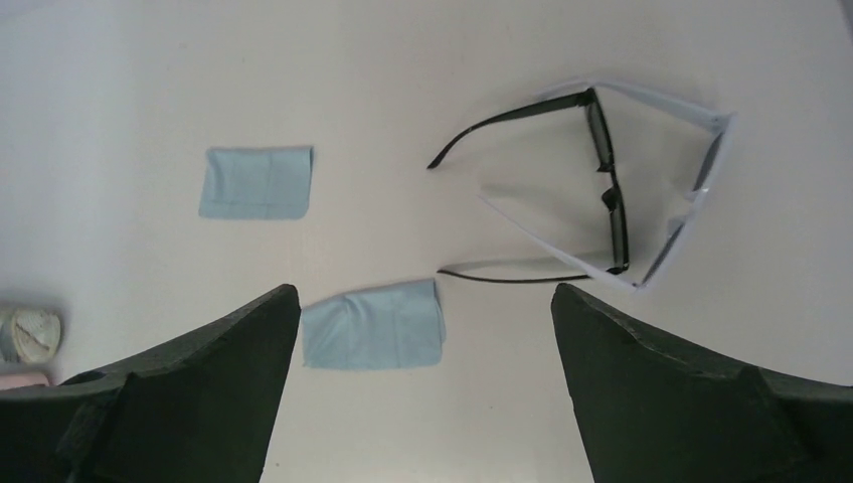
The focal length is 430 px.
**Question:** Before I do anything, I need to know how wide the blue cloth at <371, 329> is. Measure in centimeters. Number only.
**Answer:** 7.1

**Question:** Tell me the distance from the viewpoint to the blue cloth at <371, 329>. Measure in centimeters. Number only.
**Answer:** 38.7

